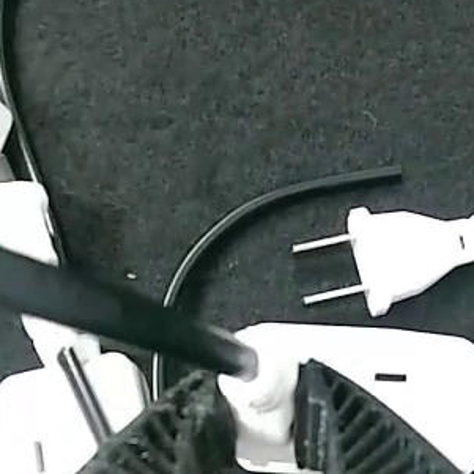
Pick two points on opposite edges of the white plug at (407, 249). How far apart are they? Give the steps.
Physical size ≈ 1.9 cm
Opposite edges: (406, 297), (408, 212)
Size in the image = √((408 - 406)² + (297 - 212)²) = 85 px
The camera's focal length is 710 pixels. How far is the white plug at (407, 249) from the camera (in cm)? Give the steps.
Distance from the camera = focal length × physical size / size in the image = 710 × 1.9 / 85 = 15.9 cm
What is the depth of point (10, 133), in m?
0.172
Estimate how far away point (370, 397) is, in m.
0.117
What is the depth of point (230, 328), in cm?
16.4
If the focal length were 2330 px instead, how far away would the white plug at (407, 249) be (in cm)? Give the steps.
Distance from the camera = focal length × physical size / size in the image = 2330 × 1.9 / 85 = 52.1 cm
